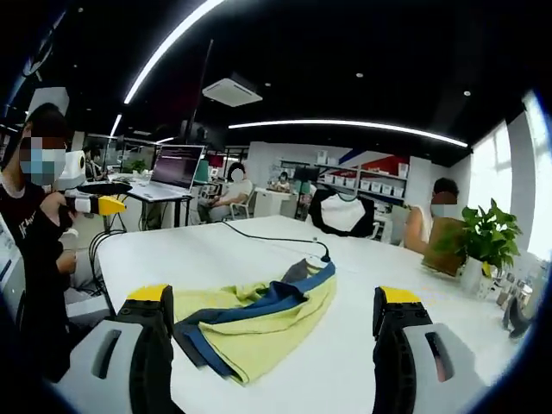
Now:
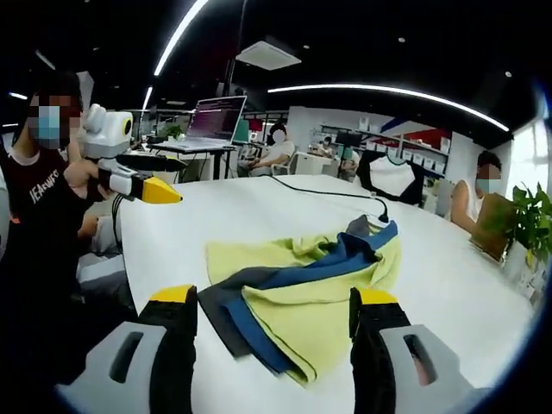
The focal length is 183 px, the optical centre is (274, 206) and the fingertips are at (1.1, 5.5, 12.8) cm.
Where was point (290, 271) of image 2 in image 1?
[233, 311]
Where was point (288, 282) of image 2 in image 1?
[231, 319]
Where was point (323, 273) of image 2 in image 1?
[258, 312]
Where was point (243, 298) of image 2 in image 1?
[200, 330]
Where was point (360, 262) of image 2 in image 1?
[290, 303]
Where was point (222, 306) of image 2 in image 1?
[186, 335]
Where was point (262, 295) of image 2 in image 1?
[212, 328]
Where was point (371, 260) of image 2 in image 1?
[300, 300]
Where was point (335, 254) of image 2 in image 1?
[268, 298]
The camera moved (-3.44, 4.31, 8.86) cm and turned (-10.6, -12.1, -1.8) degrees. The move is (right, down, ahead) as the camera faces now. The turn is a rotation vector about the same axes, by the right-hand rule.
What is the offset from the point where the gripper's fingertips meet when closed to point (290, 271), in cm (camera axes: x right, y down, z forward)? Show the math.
Same point in image 1: (233, 311)
Lens distortion: too large to triangulate
Estimated depth ~ 20.5 cm
Right of the camera ~ 1.9 cm
Down from the camera ~ 7.6 cm
From the fingertips = (right, down, depth) - fingertips = (1.9, 7.6, 20.5) - (1.1, 5.5, 12.8) = (0.8, 2.1, 7.7) cm
If I closed now, would that point be between the fingertips? no
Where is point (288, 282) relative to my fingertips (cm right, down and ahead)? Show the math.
Same point in image 1: (231, 319)
Lens distortion: too large to triangulate
Estimated depth ~ 19.8 cm
Right of the camera ~ 1.7 cm
Down from the camera ~ 8.8 cm
From the fingertips = (right, down, depth) - fingertips = (1.7, 8.8, 19.8) - (1.1, 5.5, 12.8) = (0.6, 3.3, 7.0) cm
If I closed now, would that point be between the fingertips? no
